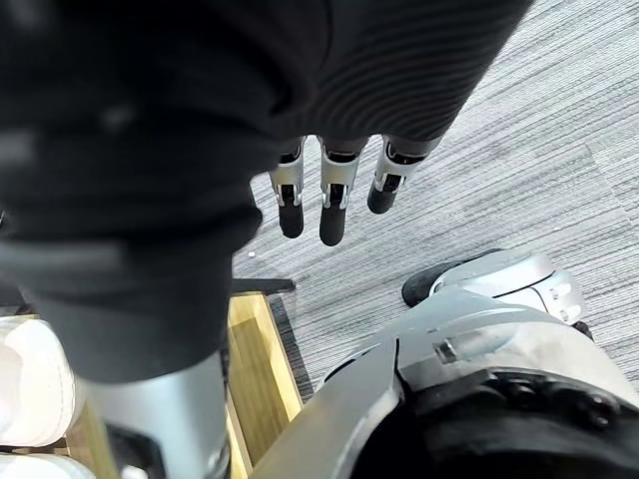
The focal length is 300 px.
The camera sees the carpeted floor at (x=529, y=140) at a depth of 0.47 m.
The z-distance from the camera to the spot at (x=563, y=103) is 0.45 m.
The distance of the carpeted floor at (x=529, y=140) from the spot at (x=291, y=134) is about 0.55 m.
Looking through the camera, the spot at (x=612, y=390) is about 0.08 m away.
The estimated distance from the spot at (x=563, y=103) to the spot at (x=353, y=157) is 0.52 m.
